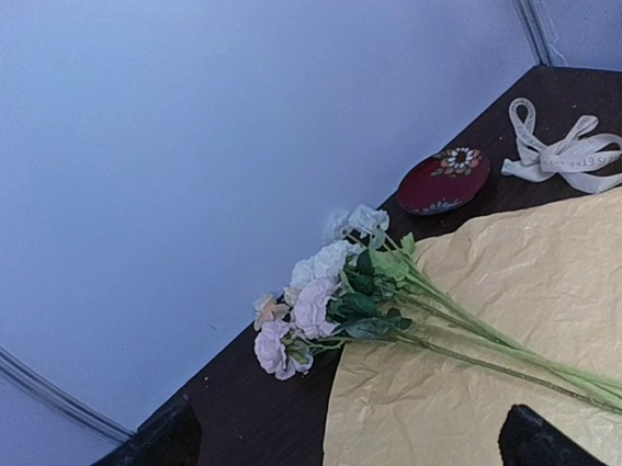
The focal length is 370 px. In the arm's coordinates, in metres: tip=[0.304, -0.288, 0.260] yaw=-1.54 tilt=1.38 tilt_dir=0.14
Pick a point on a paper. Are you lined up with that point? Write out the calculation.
Paper: at (581, 277)
Spot straight below the gripper: below the picture
Gap right in the picture ≈ 0.141 m
Gap up in the picture ≈ 0.198 m
Picture right, in the arm's axes = (cos(yaw), sin(yaw)) = (cos(-1.54), sin(-1.54)) = (0.031, -1.000)
Picture up, in the arm's axes = (-sin(yaw), cos(yaw)) = (1.000, 0.031)
Move = gap right × picture right + gap up × picture up = 0.141 × (0.031, -1.000) + 0.198 × (1.000, 0.031) = (0.202, -0.135) m
Goal = tip + move = (0.304, -0.288) + (0.202, -0.135) = (0.506, -0.423) m
Distance to move = √(0.202² + (-0.135)²) = 0.243 m
Lined up (within 0.02 m)? 0.243 ≥ 0.02, so no
